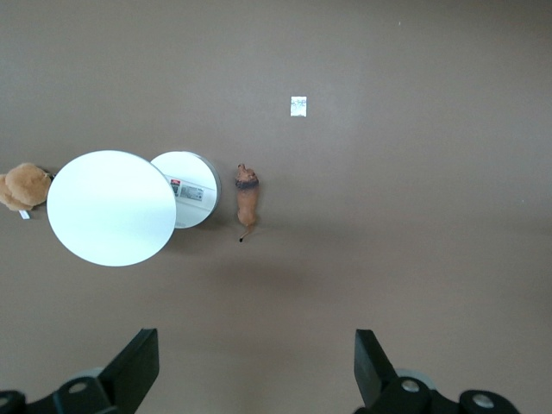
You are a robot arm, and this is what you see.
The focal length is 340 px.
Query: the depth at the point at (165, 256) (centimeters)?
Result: Around 55.6 cm.
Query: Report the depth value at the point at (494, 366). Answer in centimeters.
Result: Around 59.8 cm.
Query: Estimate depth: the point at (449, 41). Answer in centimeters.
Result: Around 50.3 cm.
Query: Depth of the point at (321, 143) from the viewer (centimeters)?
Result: Around 52.8 cm.
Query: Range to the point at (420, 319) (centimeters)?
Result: Around 58.1 cm.
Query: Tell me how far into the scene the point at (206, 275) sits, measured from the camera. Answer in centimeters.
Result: Around 56.2 cm.
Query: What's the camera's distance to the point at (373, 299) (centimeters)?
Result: Around 57.3 cm.
